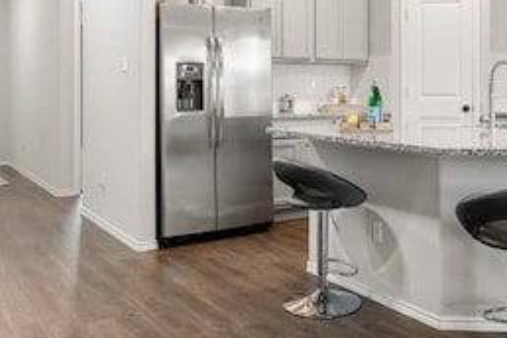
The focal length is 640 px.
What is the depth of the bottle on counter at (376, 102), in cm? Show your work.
Edge pixels: (376, 80), (376, 124)
Actual span ≈ 25.8 cm
Span in the image = 124 - 80 = 44 px
Distance = focal length · actual span / span in the image = 640 · 25.8 / 44 = 375.3 cm
